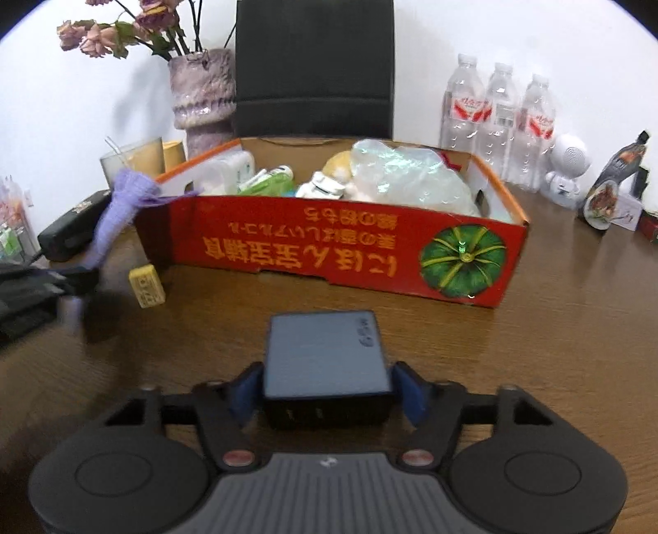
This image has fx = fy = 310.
(1) the small yellow block @ (147, 286) further from lens than the dark charger @ (324, 353)
Answer yes or no.
Solution: Yes
(2) How far does the bench @ (555, 329) lie from the point of view of this shot?
Solution: 7.5 in
(3) What's the spatial distance between the red cardboard box @ (329, 247) and the bench @ (555, 329)?
Solution: 7.4 in
(4) How far does the red cardboard box @ (329, 247) lie from the point of view of this shot?
Solution: 8.2 in
(5) Between the point at (287, 119) and the point at (490, 316), which is further from where the shot was taken?
Solution: The point at (287, 119)
